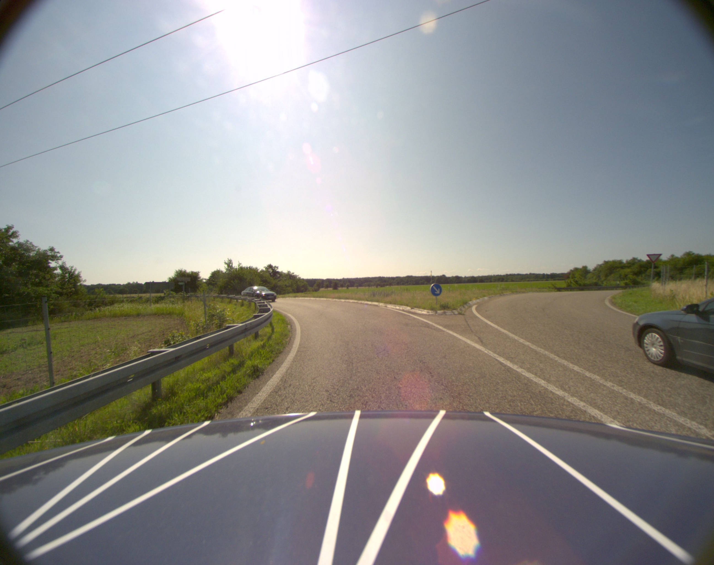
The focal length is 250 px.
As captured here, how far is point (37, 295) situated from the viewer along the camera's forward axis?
18.8 m

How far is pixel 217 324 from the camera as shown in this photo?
36.1ft

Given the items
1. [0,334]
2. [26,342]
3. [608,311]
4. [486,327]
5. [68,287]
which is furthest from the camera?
[68,287]

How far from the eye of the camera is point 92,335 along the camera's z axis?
13.4 m

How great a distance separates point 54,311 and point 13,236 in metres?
5.79

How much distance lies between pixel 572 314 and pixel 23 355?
2219 centimetres

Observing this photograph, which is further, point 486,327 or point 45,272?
point 45,272

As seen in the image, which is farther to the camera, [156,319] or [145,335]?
[156,319]

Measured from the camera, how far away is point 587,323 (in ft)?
28.0

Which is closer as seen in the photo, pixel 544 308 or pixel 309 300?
pixel 544 308

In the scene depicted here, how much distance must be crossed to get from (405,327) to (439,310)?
316 centimetres

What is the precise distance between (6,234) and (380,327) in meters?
29.0

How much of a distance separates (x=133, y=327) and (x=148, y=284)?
40.4ft

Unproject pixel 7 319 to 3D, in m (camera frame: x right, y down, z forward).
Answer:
(-23.36, 2.27, 16.68)

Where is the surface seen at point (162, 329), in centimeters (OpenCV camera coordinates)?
(-1138, 256, 1458)

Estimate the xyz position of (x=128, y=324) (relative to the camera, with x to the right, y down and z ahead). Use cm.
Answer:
(-1561, 266, 1706)

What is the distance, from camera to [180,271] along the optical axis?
55.2 meters

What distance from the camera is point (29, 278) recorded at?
1974cm

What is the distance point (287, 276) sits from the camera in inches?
3112

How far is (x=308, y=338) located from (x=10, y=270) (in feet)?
80.7

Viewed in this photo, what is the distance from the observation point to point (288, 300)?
23.8 metres

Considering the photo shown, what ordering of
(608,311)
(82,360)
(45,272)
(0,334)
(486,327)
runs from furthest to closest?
(45,272)
(0,334)
(608,311)
(82,360)
(486,327)

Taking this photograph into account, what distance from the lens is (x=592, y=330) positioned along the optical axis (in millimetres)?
7356
